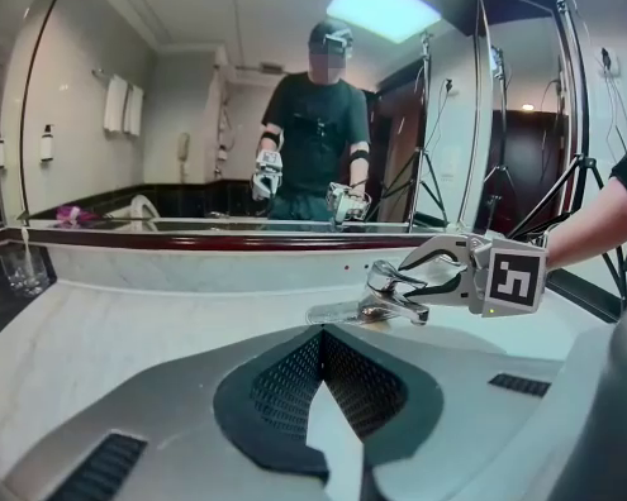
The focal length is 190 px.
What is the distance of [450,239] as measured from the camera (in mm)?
234

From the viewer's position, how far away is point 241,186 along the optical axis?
211.8 centimetres

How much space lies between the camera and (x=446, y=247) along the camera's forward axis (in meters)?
0.239

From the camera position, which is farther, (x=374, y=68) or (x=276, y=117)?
(x=374, y=68)

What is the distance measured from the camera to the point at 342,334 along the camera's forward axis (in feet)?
0.328

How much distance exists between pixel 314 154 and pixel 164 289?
32.16 inches

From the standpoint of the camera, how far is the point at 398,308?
29.2cm

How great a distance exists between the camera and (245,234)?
0.357 metres

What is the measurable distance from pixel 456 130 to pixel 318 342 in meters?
1.205

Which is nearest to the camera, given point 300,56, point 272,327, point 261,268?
point 272,327

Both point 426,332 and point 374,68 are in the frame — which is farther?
point 374,68

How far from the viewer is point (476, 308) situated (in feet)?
0.666

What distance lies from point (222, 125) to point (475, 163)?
229.9cm

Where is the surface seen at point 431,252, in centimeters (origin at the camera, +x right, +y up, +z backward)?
(17.5, -0.6, -25.7)

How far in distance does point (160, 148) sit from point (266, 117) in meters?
1.196

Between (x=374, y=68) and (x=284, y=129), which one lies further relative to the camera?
(x=374, y=68)

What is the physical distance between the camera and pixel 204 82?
113.8 cm

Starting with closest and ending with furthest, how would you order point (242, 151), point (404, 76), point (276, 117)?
1. point (276, 117)
2. point (404, 76)
3. point (242, 151)

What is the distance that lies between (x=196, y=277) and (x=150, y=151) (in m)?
1.671

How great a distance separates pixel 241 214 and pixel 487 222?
7.730 feet

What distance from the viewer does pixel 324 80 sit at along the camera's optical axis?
0.693 m

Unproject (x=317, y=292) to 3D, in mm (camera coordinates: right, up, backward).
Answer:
(8, -96, -430)

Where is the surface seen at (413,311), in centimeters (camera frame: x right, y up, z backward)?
(14.7, -9.4, -26.0)
